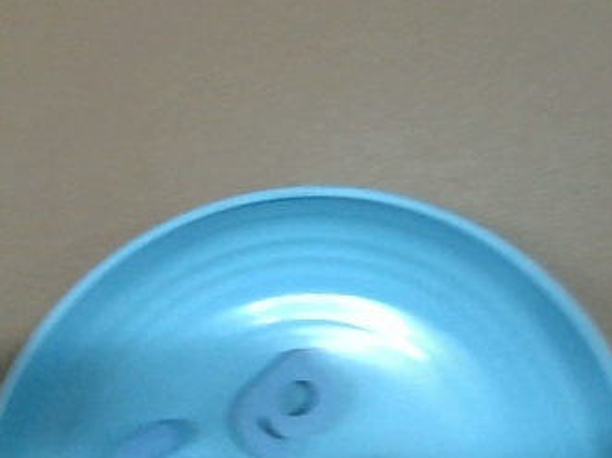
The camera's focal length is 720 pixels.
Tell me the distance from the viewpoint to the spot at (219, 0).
About 23.9 cm
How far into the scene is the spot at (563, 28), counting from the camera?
About 24.6 cm
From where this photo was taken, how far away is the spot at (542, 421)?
About 21.9 cm
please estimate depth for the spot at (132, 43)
About 23.5 cm
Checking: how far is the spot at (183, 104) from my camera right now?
About 23.4 cm
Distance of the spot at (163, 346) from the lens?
About 21.8 cm
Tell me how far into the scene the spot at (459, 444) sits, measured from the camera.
About 22.2 cm
